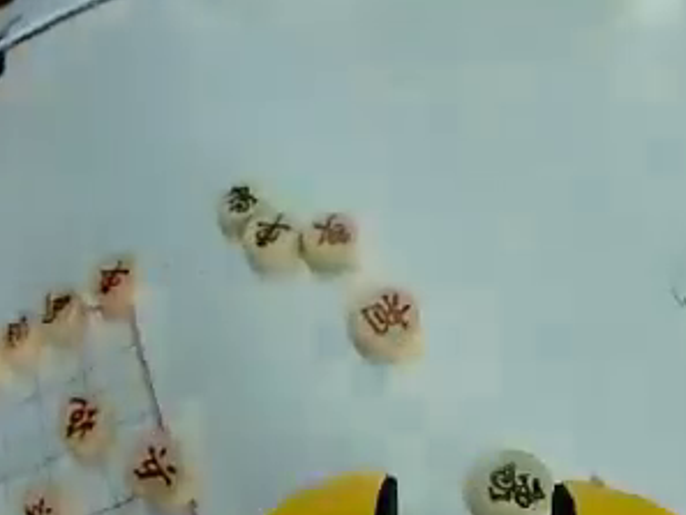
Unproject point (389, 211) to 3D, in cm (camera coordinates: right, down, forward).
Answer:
(2.2, -2.2, 23.3)

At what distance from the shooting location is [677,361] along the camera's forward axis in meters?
0.165

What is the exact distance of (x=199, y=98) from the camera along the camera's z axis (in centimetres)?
31.6

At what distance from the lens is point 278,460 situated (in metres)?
0.166

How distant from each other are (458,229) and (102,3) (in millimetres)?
550

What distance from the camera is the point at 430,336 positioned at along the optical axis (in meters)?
0.190

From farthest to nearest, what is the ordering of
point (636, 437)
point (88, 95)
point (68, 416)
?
point (88, 95) → point (68, 416) → point (636, 437)

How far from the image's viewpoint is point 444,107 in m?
0.282

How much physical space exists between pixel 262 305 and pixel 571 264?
0.454 ft

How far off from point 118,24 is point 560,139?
0.450m

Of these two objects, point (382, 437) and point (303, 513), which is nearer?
point (303, 513)

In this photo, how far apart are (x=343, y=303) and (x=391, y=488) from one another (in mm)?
110

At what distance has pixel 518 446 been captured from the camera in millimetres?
157

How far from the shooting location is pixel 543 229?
0.709 feet

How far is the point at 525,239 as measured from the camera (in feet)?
0.701

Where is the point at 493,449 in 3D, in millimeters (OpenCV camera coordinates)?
(50, 69, 158)

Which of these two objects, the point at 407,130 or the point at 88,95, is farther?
the point at 88,95

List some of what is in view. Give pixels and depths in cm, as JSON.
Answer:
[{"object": "white table", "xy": [604, 135], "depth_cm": 25.7}]
